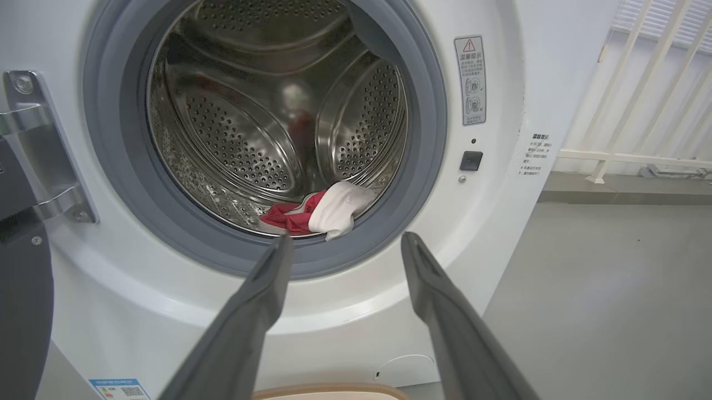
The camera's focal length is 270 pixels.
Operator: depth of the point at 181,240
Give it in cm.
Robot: 30.0 cm
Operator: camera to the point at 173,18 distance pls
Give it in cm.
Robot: 21.6 cm
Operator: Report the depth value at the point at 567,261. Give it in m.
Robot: 0.957 m
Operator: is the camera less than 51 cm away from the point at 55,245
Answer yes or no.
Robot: yes
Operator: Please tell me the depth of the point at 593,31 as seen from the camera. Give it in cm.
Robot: 21.7 cm
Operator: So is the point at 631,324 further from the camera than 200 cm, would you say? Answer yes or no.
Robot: no
